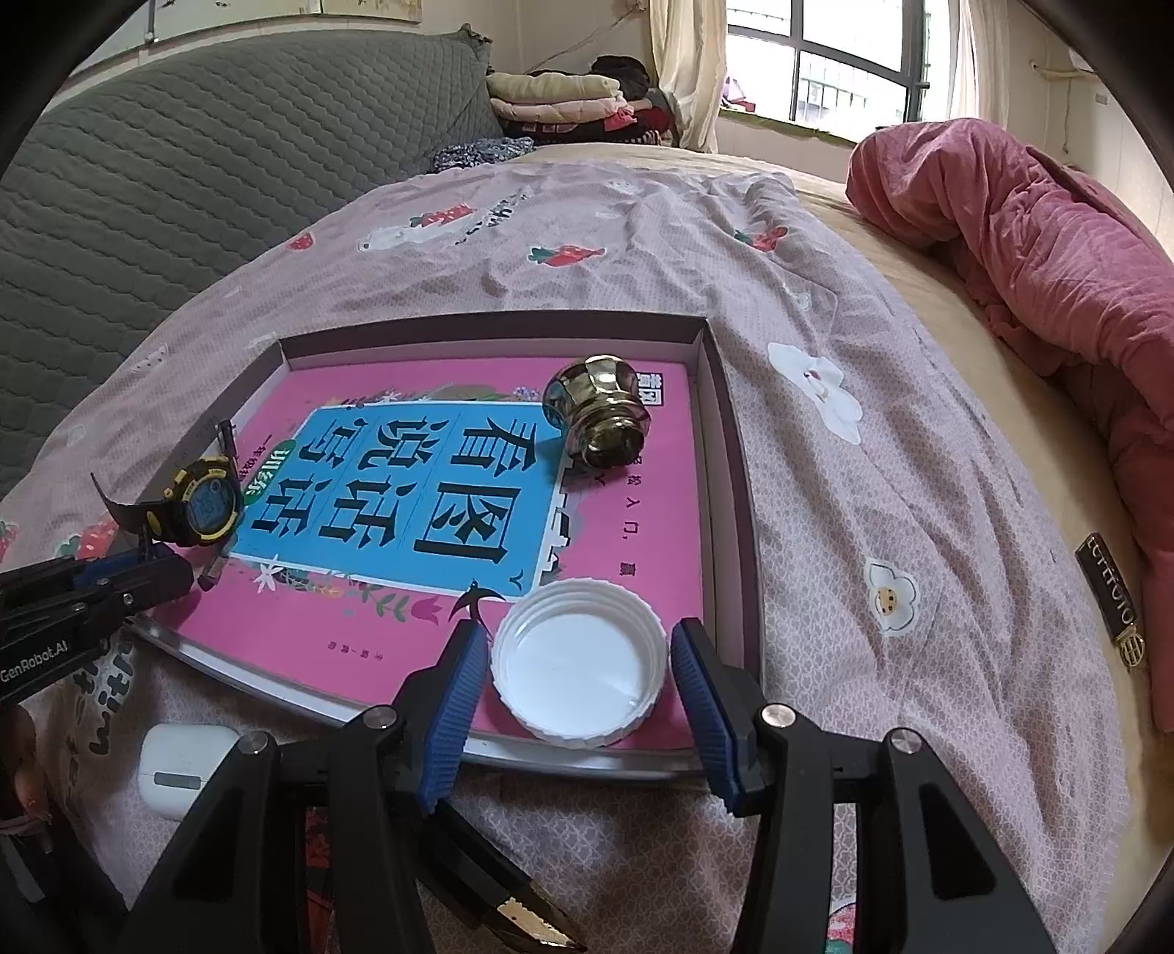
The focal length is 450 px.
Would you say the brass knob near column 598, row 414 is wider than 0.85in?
yes
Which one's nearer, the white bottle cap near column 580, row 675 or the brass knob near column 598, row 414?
white bottle cap
